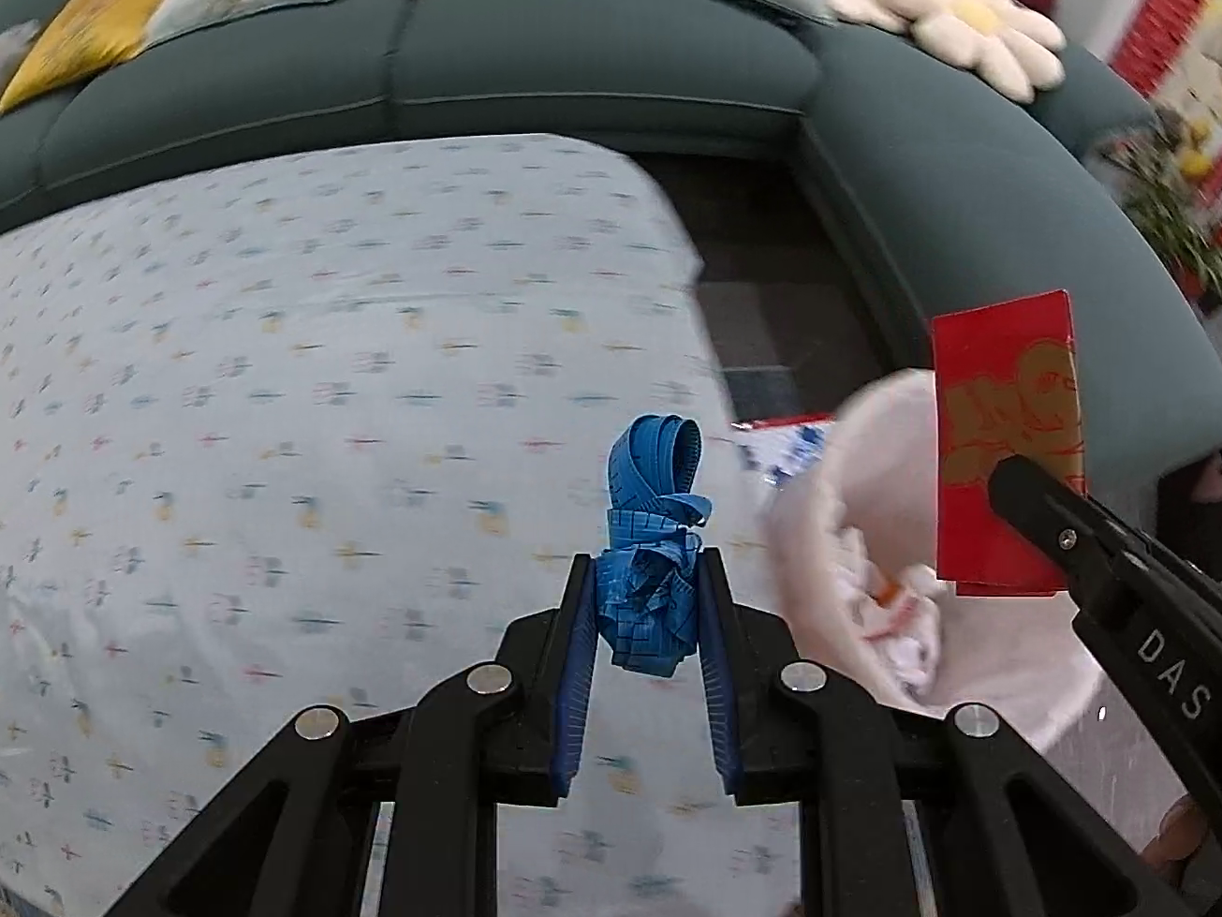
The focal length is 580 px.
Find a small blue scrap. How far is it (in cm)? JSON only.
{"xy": [644, 573], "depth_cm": 10.6}
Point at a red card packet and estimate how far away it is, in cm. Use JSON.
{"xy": [1004, 362], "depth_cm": 15.1}
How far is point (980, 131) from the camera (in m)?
0.778
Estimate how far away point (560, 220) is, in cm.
39.7
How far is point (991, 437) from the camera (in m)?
0.152
